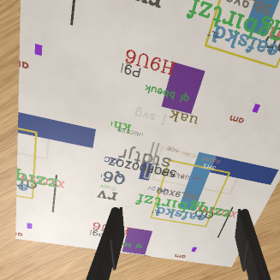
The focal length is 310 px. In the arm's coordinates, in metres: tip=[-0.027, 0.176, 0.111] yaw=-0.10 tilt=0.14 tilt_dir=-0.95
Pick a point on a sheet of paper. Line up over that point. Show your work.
Sheet of paper: pixel (173, 95)
Where the gripper would land: (168, 121)
Gap right in the picture ≈ 0.003 m
Gap up in the picture ≈ 0.019 m
Picture right, in the arm's axes = (cos(yaw), sin(yaw)) = (cos(-0.10), sin(-0.10)) = (0.995, -0.100)
Picture up, in the arm's axes = (-sin(yaw), cos(yaw)) = (0.100, 0.995)
Move = gap right × picture right + gap up × picture up = 0.003 × (0.995, -0.100) + 0.019 × (0.100, 0.995) = (0.005, 0.019) m
Target = tip + move = (-0.027, 0.176) + (0.005, 0.019) = (-0.022, 0.195) m
Distance to move = √(0.005² + 0.019²) = 0.01965 m
Already lined up (within 0.02 m)? 0.01965 < 0.02, so yes
